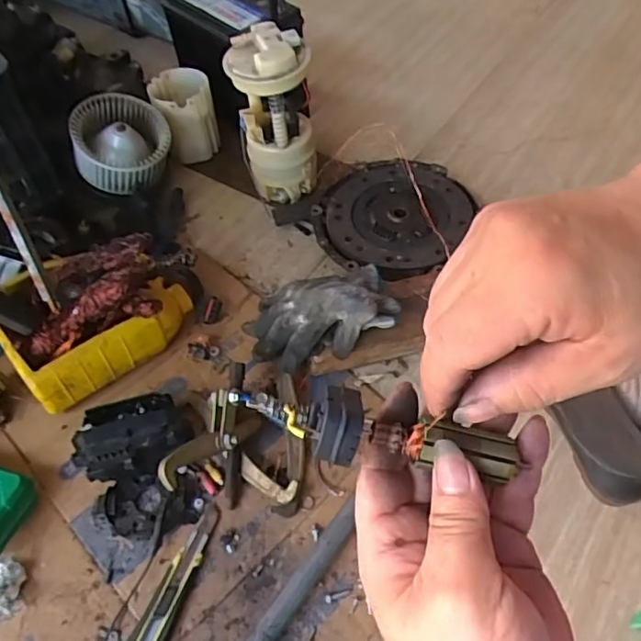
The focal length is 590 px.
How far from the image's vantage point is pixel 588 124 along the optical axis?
103.8 centimetres

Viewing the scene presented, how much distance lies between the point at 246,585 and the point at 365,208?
55.0 cm

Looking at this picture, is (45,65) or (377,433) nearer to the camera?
(377,433)

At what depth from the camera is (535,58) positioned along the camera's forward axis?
45.77 inches

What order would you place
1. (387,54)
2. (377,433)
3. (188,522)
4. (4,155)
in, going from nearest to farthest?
(377,433) → (188,522) → (4,155) → (387,54)

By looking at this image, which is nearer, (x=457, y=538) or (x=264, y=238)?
(x=457, y=538)

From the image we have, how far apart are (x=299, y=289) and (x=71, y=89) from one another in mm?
603

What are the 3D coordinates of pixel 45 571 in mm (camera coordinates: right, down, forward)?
(-304, 278, 652)

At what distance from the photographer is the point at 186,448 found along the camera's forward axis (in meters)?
0.617

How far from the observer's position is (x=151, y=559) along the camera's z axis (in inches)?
25.55

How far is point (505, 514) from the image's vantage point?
267 millimetres

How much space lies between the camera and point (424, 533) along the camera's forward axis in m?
0.250

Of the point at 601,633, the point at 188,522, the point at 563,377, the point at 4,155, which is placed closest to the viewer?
the point at 563,377

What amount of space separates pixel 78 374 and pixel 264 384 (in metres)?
0.229

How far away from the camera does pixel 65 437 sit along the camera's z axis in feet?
2.438

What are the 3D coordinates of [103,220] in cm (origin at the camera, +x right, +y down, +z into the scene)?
(-35.5, -16.3, 96.4)

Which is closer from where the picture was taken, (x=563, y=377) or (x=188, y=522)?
(x=563, y=377)

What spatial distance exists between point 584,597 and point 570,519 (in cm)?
7.8

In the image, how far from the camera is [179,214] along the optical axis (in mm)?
989

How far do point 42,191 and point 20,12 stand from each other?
0.482 metres

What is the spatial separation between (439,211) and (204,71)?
19.16 inches

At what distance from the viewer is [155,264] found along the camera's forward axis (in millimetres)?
750

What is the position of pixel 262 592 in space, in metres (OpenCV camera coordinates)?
(-0.062, 0.288, 0.623)
